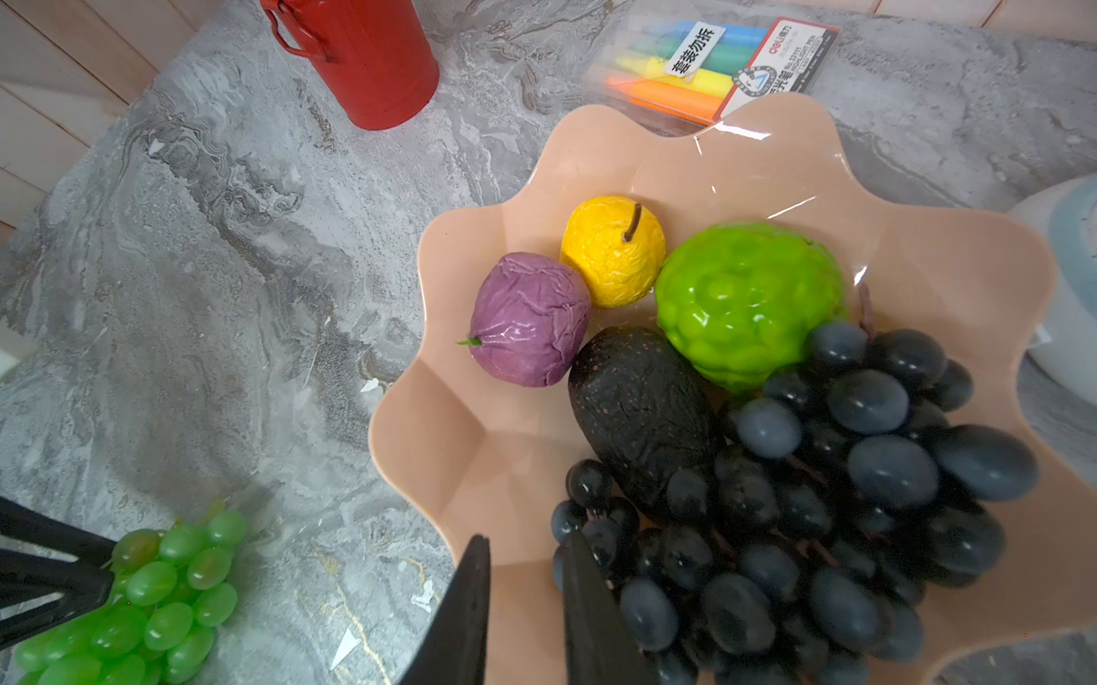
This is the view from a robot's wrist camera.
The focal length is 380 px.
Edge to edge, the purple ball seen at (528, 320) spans 4.9 centimeters.
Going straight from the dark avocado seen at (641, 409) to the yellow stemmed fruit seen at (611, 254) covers 6.2 centimeters.
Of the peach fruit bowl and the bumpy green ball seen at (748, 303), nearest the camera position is the bumpy green ball.
